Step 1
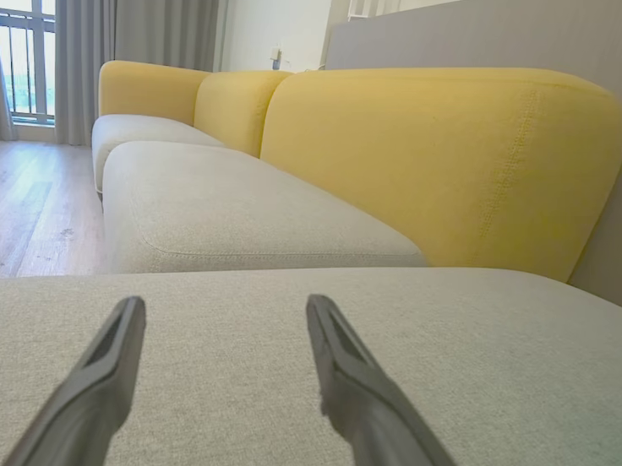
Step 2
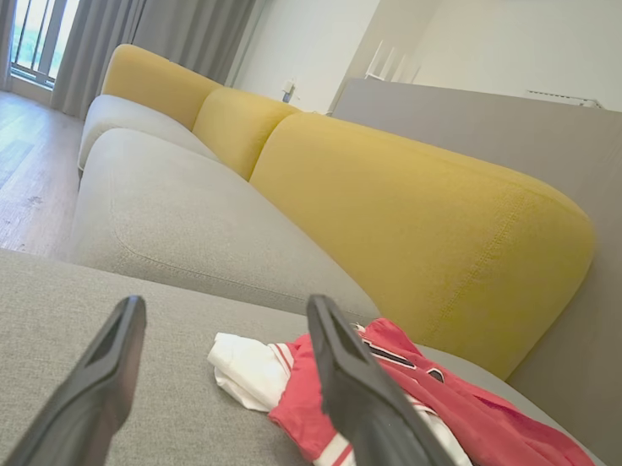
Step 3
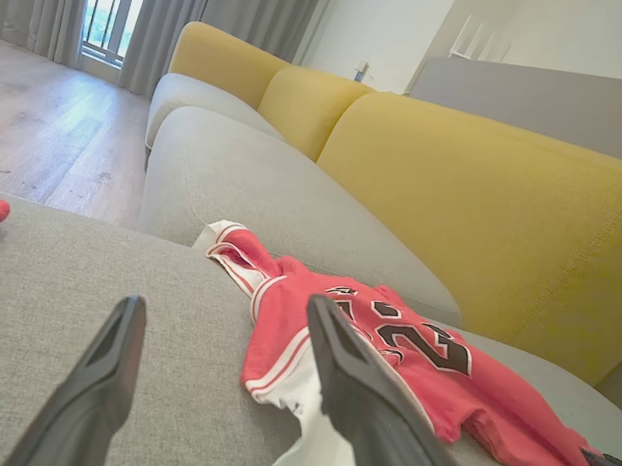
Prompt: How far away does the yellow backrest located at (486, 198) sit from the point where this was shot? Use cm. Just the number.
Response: 93

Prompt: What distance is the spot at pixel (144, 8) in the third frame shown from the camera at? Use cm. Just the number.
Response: 308

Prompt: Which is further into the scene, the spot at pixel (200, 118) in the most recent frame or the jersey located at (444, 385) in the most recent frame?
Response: spot at pixel (200, 118) in the most recent frame

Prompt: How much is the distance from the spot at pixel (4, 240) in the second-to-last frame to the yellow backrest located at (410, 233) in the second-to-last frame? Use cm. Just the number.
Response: 104

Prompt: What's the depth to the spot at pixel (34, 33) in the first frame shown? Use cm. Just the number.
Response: 297

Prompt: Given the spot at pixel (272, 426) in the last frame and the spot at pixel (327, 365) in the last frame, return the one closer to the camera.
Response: spot at pixel (327, 365) in the last frame

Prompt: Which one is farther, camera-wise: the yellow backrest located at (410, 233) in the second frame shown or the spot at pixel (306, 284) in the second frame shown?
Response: yellow backrest located at (410, 233) in the second frame shown

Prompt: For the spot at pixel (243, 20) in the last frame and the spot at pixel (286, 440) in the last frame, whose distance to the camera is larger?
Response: spot at pixel (243, 20) in the last frame

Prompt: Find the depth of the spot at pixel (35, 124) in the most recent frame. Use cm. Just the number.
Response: 158

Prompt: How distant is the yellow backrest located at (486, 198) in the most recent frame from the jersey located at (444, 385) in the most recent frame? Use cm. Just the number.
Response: 67

